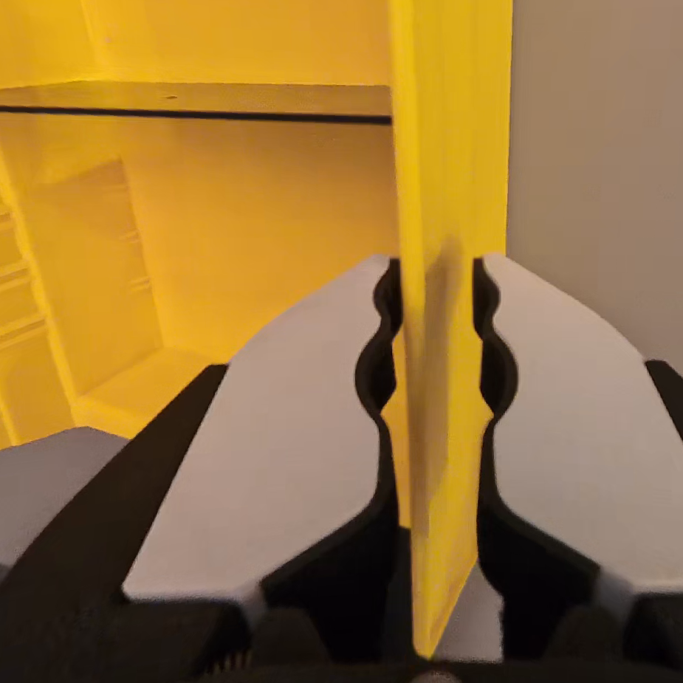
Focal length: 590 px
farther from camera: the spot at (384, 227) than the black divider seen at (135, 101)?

yes

